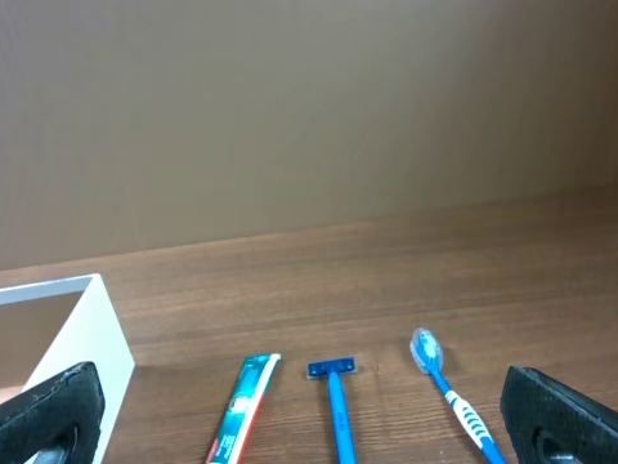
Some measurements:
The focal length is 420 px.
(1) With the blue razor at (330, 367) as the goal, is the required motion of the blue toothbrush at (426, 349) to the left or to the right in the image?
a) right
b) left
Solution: b)
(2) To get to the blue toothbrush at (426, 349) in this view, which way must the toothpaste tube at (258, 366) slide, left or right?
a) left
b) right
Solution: b)
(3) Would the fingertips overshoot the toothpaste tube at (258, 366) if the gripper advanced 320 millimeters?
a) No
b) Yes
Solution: b)
